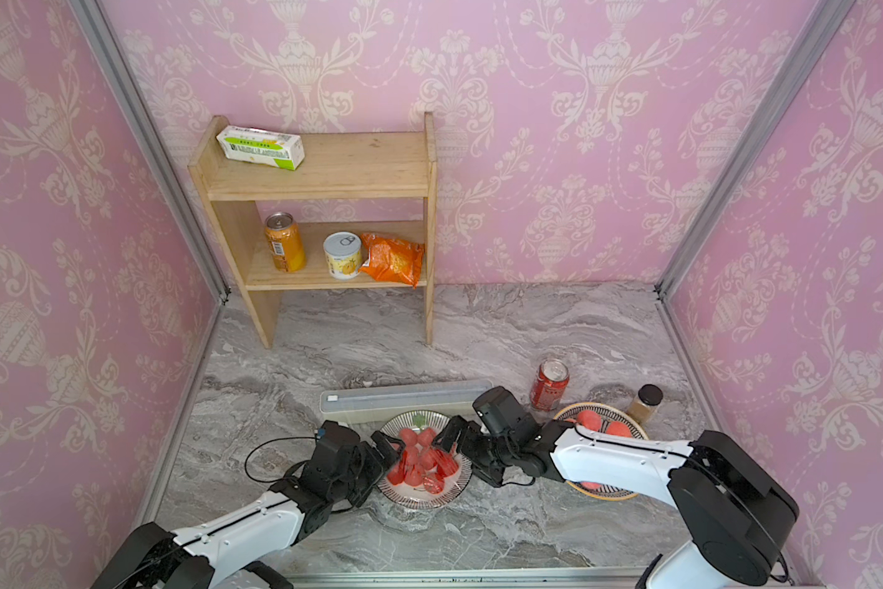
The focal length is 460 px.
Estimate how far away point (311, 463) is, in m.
0.691
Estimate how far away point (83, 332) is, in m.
0.774
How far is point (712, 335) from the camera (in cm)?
108.4
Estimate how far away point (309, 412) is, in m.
0.999
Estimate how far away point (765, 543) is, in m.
0.450
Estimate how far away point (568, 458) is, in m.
0.614
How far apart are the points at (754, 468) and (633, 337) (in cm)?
67.7
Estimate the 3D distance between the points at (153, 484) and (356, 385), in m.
0.457
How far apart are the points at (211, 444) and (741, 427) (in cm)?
111.7
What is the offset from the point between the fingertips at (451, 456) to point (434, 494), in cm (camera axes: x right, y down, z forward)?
-3.4, 6.0, -3.8
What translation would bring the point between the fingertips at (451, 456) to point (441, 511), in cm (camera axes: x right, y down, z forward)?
-2.1, 9.5, -2.9
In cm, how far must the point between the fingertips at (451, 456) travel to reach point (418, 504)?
10.8
